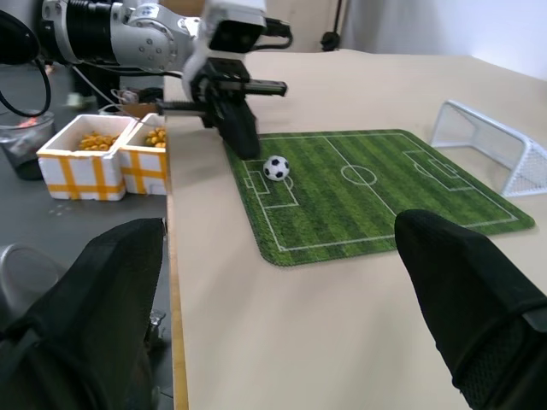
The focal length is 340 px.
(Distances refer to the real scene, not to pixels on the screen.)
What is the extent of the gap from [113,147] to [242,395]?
4.667 ft

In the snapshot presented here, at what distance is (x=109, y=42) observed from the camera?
334 millimetres

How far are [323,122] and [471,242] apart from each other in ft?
1.234

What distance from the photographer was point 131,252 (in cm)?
7.6

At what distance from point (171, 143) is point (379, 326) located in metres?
0.268

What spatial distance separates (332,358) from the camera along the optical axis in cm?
16.8

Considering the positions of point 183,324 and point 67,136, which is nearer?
point 183,324

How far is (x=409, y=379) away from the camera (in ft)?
0.527

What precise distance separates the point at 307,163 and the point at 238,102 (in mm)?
88

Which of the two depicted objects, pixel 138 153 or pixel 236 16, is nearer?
pixel 236 16

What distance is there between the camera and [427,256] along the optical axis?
84 millimetres

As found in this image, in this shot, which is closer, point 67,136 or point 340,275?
point 340,275

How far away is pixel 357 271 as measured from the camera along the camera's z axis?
0.219 m

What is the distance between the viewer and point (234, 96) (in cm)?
30.6

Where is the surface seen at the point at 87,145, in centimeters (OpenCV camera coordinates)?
(-80.8, -25.7, 149.3)

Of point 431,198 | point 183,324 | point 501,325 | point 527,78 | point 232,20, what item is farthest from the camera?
point 527,78

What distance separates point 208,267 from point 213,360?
0.062 m

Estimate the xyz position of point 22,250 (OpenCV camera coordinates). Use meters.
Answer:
(-0.256, 0.050, 0.347)

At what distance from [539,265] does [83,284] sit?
288 mm

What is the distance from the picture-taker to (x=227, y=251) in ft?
0.744

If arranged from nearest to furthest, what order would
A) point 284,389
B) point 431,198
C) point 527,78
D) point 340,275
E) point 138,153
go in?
point 284,389 < point 340,275 < point 431,198 < point 527,78 < point 138,153

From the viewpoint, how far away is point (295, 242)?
23.7cm

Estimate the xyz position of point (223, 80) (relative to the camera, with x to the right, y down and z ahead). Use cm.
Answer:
(-4.0, -10.7, 29.4)
